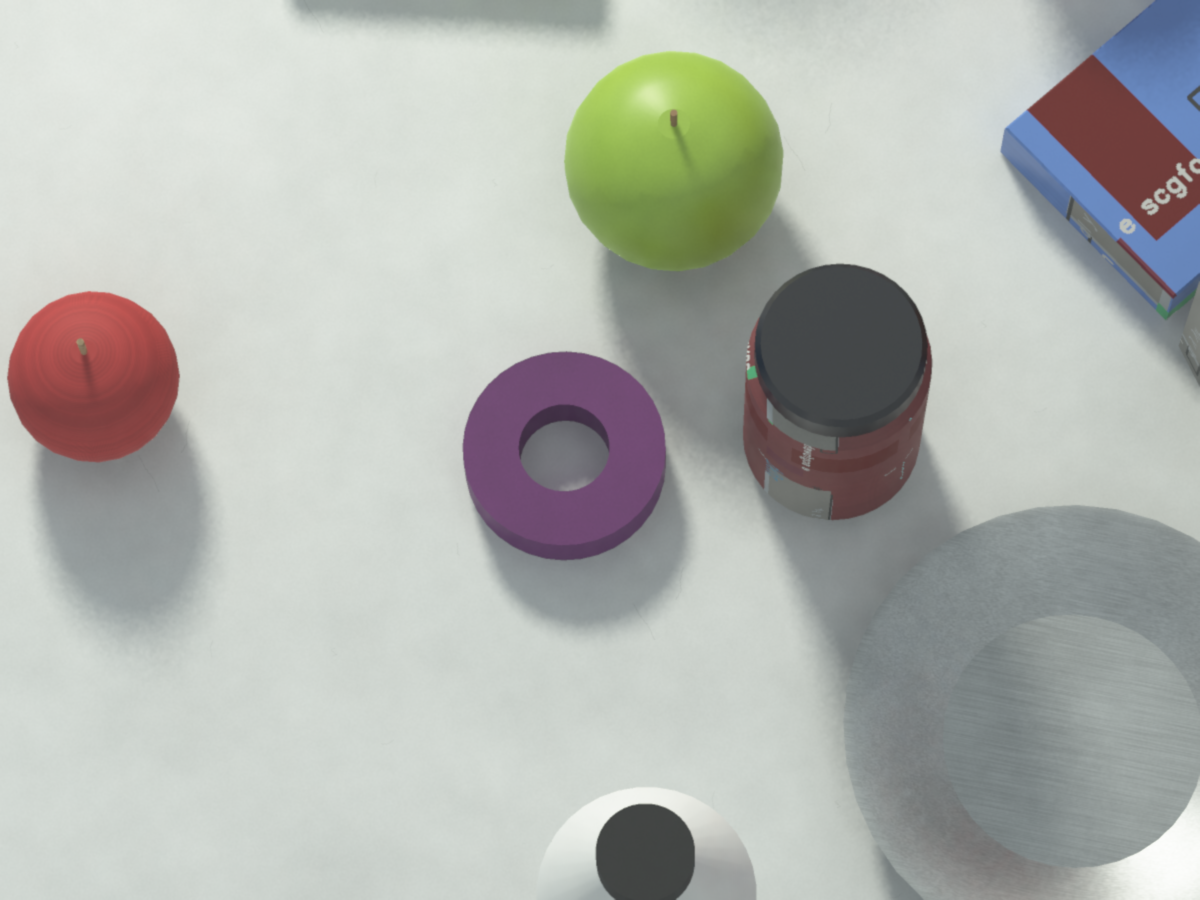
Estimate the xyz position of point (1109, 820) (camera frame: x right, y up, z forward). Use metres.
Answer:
(0.176, -0.128, 1.564)

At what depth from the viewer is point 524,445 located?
5.289ft

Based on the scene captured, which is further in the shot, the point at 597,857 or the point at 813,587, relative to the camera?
the point at 813,587

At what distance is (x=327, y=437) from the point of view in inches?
63.59

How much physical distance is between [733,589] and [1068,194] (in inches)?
7.28

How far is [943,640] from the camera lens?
1579 mm

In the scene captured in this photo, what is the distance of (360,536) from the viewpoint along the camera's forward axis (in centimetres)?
160.4

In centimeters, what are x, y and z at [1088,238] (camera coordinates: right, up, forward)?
(17.5, 7.6, 163.0)

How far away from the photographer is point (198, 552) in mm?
1603

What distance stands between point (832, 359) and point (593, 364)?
0.12 metres

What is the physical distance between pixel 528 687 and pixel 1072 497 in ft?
0.67

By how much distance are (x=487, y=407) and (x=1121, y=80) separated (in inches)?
10.09

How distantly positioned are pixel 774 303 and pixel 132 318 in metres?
0.23

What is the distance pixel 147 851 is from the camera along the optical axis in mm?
1571

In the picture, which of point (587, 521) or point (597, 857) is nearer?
point (597, 857)

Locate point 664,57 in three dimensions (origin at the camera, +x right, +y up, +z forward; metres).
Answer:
(0.023, 0.138, 1.593)

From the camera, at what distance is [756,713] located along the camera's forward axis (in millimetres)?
1582

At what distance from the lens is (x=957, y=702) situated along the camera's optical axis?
1.58 m

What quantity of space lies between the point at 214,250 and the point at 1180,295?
1.136 feet

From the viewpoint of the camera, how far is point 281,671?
62.58 inches
